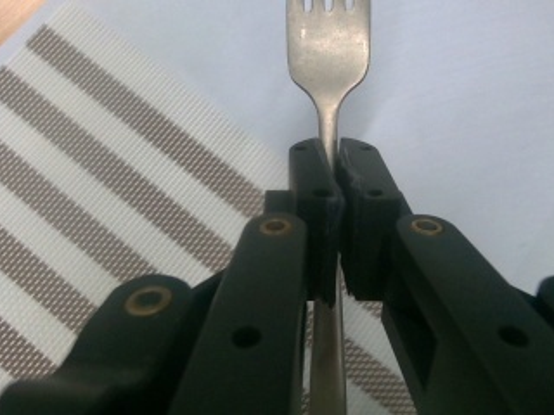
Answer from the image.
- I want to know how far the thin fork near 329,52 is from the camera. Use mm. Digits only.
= 112
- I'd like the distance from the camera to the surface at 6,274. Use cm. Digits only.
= 14
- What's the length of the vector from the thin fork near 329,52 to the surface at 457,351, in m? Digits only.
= 0.09
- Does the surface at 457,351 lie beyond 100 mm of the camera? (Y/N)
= N
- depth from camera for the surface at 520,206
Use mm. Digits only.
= 137
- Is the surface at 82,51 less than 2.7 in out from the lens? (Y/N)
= N
